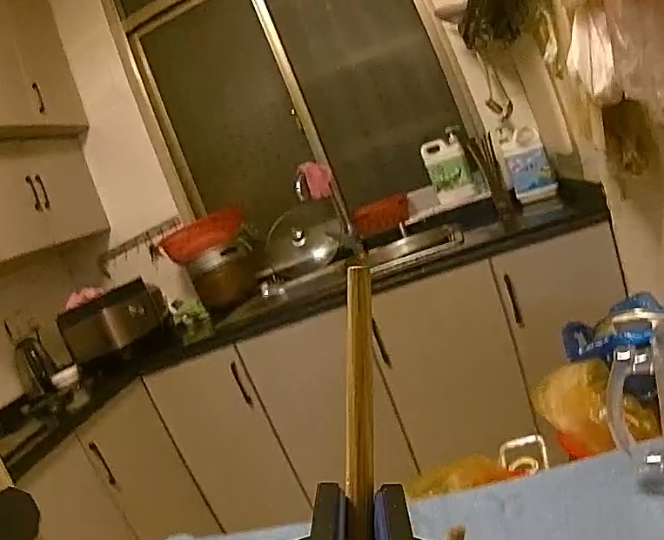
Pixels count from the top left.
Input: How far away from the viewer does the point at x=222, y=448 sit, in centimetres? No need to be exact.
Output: 156 cm.
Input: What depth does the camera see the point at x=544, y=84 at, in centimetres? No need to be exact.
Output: It's 134 cm away.
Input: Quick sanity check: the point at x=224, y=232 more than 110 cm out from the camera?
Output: yes
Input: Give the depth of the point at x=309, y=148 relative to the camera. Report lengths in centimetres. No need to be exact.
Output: Maybe 197 cm.
